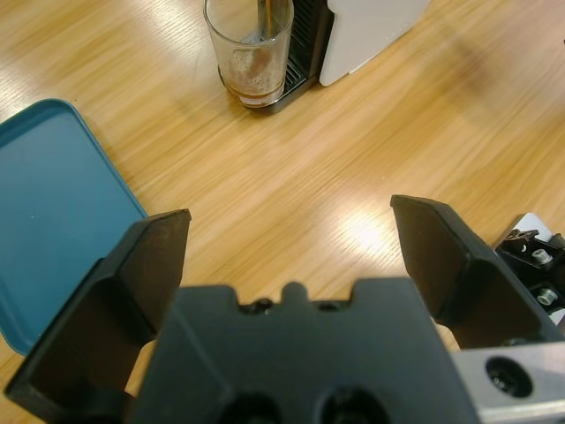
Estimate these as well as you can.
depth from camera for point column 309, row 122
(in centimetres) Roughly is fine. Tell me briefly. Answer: Point column 309, row 122 sits 31 centimetres from the camera.
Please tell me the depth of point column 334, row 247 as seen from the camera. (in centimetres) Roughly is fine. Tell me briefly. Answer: The depth of point column 334, row 247 is 29 centimetres.
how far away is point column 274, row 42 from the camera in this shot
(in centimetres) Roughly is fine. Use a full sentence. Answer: By my estimate, point column 274, row 42 is 21 centimetres from the camera.
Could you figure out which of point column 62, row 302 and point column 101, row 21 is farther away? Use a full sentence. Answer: Comparing point column 62, row 302 with point column 101, row 21, the object at greater depth is point column 101, row 21.
